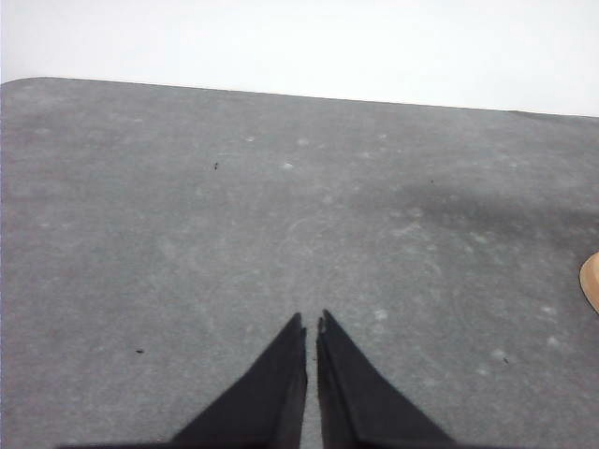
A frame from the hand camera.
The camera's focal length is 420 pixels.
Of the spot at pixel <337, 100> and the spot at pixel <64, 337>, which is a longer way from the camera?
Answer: The spot at pixel <337, 100>
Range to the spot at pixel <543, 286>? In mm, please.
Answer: 331 mm
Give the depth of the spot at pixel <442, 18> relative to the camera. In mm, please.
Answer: 636 mm
